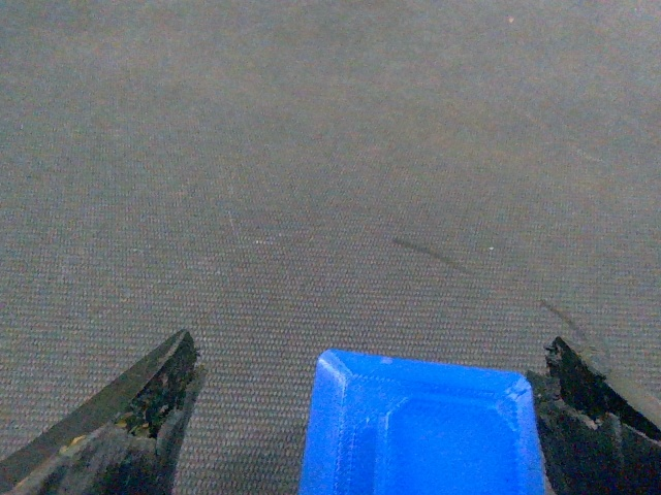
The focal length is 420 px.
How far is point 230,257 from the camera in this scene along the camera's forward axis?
18.5cm

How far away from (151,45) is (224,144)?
0.125 m

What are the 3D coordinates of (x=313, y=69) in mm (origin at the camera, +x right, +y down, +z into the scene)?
(-18, -127, 281)

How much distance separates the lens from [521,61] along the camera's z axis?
305 millimetres

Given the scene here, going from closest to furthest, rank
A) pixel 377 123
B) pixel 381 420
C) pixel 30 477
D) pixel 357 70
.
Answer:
pixel 30 477
pixel 381 420
pixel 377 123
pixel 357 70

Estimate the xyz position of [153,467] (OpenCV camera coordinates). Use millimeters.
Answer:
(-34, 38, 76)

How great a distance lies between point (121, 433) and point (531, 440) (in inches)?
2.92

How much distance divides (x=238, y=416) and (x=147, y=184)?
0.127 meters

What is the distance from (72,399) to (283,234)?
10.3cm

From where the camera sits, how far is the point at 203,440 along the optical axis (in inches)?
5.55

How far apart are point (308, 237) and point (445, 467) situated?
0.133m

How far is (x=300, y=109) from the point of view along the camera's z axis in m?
0.251

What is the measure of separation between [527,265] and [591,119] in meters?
0.140

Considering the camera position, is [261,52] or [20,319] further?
[261,52]

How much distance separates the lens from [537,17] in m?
0.354

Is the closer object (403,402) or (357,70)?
(403,402)

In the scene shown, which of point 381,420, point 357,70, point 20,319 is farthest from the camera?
point 357,70

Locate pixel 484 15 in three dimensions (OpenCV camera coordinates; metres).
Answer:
(0.121, -0.204, 0.349)

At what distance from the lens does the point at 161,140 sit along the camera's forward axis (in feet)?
0.748

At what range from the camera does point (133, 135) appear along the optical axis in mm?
230

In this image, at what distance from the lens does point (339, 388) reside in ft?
0.258

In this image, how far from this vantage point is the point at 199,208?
0.201 m

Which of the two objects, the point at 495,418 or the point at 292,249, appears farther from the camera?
the point at 292,249
